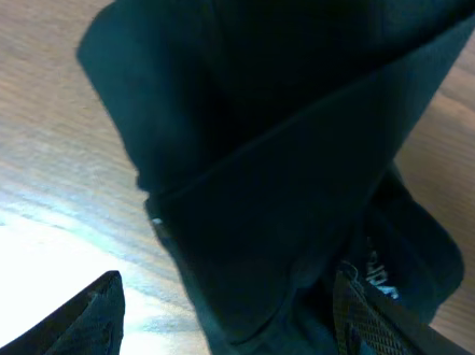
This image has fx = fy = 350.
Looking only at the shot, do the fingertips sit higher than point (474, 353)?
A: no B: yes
B: yes
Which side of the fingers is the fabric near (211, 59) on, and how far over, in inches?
Left by 0.3 in.
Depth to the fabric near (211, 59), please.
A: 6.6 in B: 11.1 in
A: 6.6 in
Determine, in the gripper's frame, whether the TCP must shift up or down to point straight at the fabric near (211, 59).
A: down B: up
B: up
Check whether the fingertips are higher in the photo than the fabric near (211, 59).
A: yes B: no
B: no
